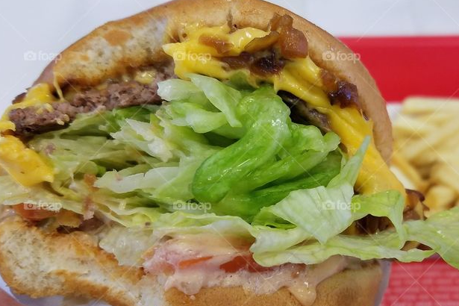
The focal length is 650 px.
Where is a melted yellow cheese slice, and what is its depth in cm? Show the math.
Location: (290, 83)
Opposite edges: (185, 27), (402, 186)
Apparent size = √((402 - 185)² + (186 - 27)²) = 269 px
Real size ≈ 7.0 cm
Distance = focal length · real size / apparent size = 650 · 7.0 / 269 = 16.9 cm
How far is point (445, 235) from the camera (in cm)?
17.3
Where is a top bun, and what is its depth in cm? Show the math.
Location: (209, 12)
Opposite edges: (63, 51), (367, 72)
Apparent size = √((367 - 63)² + (72 - 51)²) = 305 px
Real size ≈ 8.0 cm
Distance = focal length · real size / apparent size = 650 · 8.0 / 305 = 17.0 cm
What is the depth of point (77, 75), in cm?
17.0
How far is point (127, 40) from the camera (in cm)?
17.0
